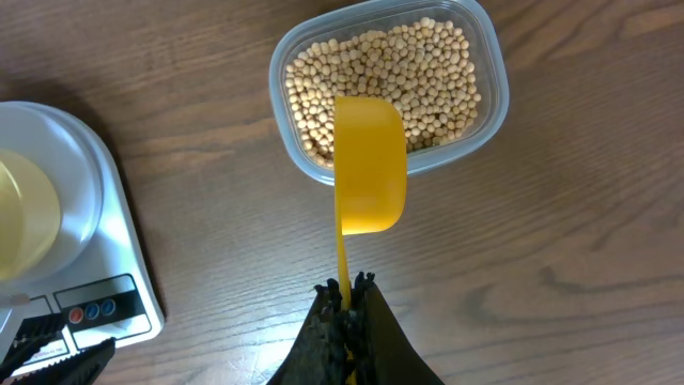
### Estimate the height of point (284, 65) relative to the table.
approx. 0.067 m

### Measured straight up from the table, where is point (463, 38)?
approx. 0.055 m

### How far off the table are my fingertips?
approx. 0.216 m

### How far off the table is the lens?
approx. 0.310 m

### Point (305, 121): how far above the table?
approx. 0.058 m

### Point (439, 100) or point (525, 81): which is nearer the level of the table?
point (525, 81)

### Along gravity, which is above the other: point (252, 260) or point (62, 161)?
point (62, 161)

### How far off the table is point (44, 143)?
approx. 0.039 m

